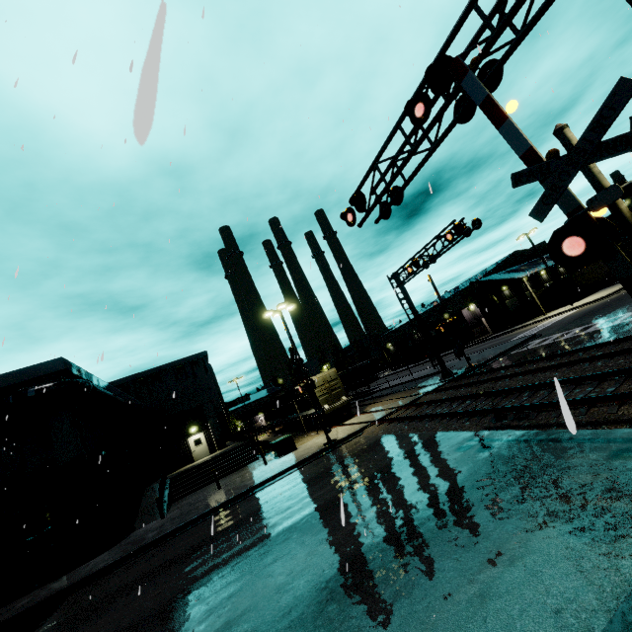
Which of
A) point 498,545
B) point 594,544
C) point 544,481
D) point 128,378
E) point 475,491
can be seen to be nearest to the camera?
point 594,544

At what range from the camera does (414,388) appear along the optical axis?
81.5 feet

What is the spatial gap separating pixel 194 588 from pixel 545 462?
9.04 meters

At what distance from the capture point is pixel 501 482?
670 cm

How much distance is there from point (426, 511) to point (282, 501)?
707 centimetres

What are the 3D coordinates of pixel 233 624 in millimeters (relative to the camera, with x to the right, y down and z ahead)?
(-1546, 5787, 5926)

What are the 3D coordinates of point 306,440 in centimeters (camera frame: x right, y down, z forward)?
(-72, 964, 2438)

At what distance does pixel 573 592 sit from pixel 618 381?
299 inches

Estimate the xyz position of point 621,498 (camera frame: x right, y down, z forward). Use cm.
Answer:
(464, 276, 479)

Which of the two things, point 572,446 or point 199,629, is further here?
point 572,446

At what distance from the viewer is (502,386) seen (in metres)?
14.6

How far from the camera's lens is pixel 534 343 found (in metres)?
23.3

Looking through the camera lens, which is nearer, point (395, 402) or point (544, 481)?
point (544, 481)

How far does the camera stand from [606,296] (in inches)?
1228

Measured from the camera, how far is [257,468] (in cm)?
2073

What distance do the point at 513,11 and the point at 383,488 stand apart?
1117 centimetres

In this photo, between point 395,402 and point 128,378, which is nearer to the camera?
point 395,402

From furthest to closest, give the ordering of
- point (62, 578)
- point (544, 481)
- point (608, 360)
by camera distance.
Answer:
point (62, 578), point (608, 360), point (544, 481)

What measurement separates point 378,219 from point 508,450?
8274mm

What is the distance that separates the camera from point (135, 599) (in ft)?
29.7

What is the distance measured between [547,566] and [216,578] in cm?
770

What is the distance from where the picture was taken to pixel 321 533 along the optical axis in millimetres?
8023

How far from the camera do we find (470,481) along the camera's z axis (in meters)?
7.32
